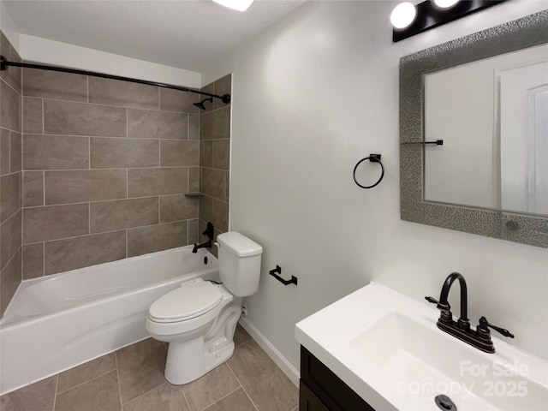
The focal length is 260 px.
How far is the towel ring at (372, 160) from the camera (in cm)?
117.9
